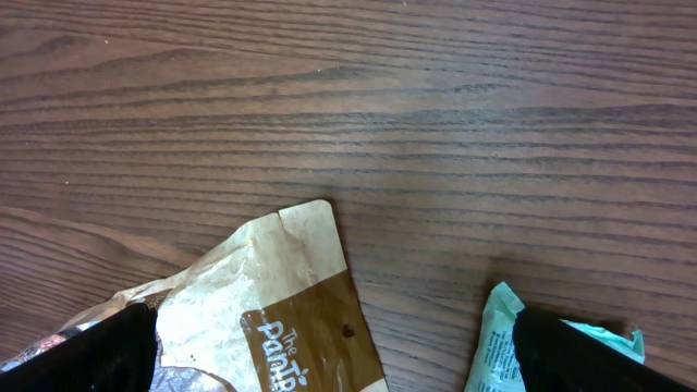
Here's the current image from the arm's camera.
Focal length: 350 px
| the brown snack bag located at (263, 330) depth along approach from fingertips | 6.3 centimetres. |
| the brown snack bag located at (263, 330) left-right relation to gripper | Left. |
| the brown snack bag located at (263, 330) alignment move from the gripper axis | 4.2 centimetres to the left, then 6.7 centimetres down. |
